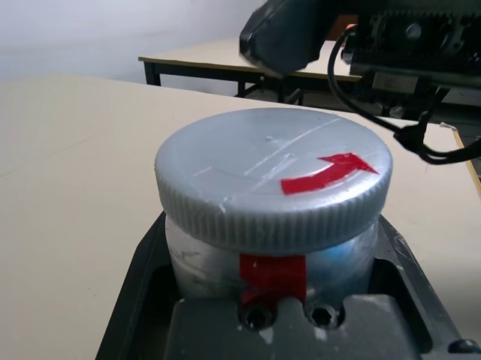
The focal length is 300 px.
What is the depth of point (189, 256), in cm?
7.2
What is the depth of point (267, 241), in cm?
6.0
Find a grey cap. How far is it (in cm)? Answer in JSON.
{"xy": [274, 180], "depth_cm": 6.4}
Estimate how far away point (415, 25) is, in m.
0.132
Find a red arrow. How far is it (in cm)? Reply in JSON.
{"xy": [348, 163], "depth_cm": 7.0}
